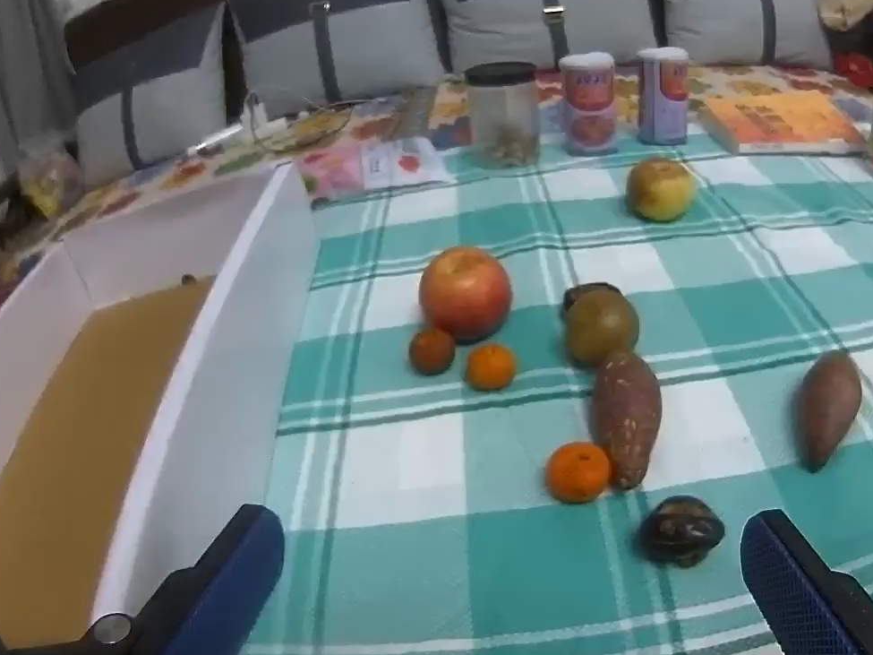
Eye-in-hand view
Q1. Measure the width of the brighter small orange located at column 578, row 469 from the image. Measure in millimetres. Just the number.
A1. 33

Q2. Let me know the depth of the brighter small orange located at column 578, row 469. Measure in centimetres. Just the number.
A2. 27.3

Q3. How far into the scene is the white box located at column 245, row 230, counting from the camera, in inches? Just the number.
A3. 14.4

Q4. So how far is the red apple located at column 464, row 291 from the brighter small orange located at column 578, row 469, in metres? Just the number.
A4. 0.153

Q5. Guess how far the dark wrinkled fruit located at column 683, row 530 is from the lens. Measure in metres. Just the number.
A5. 0.236

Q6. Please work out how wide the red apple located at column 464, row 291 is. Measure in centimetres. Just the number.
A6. 6.5

